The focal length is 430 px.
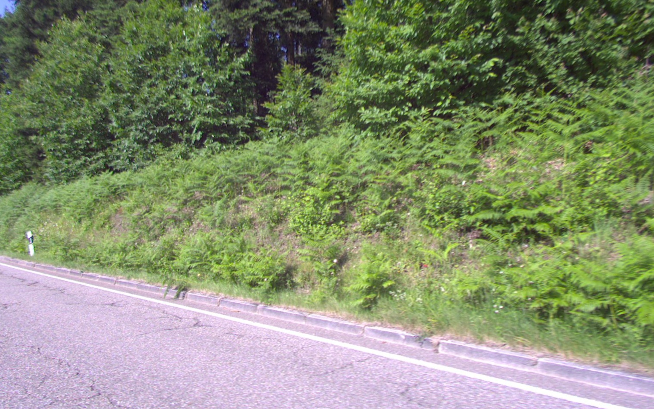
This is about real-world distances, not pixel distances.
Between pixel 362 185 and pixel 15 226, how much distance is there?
20912 millimetres

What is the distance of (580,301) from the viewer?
15.1ft

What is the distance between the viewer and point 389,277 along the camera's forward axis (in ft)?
19.4

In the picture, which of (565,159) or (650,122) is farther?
(650,122)

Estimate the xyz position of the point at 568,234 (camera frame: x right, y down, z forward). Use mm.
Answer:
(3013, 366, 5598)

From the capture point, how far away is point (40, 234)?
17438 mm

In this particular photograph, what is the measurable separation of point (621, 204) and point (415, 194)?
2906 mm

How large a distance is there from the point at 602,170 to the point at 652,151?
1065 millimetres

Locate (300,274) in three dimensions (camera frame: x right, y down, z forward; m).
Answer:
(-0.48, 1.21, 7.55)

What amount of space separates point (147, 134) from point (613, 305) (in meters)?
18.8

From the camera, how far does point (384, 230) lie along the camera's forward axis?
707cm

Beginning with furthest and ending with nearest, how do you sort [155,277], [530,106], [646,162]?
1. [155,277]
2. [530,106]
3. [646,162]

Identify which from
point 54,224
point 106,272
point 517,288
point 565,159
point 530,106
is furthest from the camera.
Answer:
point 54,224

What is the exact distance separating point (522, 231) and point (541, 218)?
0.38 metres

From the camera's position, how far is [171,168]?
611 inches

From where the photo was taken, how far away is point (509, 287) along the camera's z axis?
5278mm

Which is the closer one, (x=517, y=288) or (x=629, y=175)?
(x=517, y=288)

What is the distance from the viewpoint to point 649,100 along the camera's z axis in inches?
269

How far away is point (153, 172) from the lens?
45.5 feet

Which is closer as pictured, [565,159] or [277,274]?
[565,159]

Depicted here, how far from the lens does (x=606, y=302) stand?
4.72m

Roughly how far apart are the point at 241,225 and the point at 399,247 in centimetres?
412

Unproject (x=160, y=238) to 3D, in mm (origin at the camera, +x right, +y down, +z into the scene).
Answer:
(-4460, 885, 11219)
